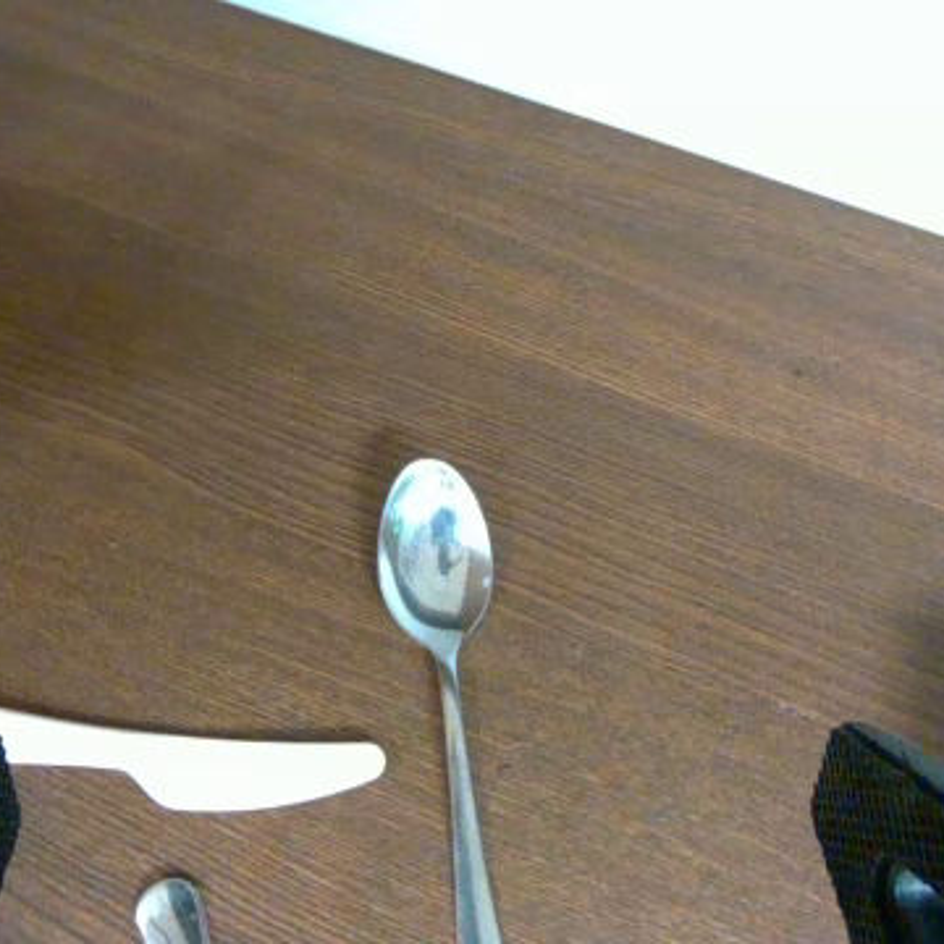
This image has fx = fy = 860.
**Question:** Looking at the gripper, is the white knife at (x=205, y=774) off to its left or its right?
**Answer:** Left!

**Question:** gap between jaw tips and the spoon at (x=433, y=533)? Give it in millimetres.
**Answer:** 201 millimetres, roughly.

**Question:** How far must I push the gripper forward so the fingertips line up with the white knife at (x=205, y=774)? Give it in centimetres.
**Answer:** About 13.4 centimetres.

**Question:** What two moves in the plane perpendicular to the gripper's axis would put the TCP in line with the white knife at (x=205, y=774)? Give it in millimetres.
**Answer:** It's 70 millimetres to the left and 137 millimetres down in the gripper's frame.

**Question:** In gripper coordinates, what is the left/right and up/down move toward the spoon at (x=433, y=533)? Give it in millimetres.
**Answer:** To line the gripper up with the spoon at (x=433, y=533) in its own frame, it should move 4 millimetres to the right and 76 millimetres down.

